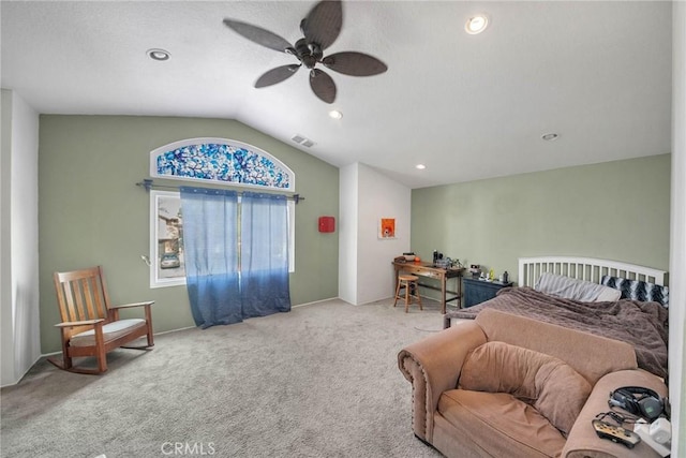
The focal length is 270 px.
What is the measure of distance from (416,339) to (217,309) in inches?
109

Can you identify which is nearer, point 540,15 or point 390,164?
point 540,15

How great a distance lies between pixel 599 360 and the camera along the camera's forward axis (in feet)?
5.32

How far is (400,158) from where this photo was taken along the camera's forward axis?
4230mm

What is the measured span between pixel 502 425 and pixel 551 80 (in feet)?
8.36

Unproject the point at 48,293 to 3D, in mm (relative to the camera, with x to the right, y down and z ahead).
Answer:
(-3195, 698, 2881)

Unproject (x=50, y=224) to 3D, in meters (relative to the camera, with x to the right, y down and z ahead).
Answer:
(-3.18, -0.05, 2.89)

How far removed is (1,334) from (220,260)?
6.56 ft

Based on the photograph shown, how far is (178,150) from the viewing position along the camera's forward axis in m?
3.65

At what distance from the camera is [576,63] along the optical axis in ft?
6.58

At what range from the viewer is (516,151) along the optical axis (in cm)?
344

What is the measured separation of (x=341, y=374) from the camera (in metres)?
2.54

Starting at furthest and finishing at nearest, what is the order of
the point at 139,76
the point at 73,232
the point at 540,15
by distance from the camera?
the point at 73,232 → the point at 139,76 → the point at 540,15

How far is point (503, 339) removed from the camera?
199cm

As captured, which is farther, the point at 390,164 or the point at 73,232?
the point at 390,164

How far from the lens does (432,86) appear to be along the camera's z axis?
2498 millimetres

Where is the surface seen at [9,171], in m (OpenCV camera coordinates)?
(-2.92, -0.51, 2.32)

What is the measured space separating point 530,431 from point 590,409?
0.98 feet

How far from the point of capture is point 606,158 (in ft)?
10.8

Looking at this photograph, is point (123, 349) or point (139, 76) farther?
point (123, 349)

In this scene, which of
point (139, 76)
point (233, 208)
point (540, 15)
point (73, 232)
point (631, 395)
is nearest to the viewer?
point (631, 395)

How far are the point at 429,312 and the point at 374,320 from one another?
1031mm

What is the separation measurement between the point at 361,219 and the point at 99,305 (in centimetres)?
370
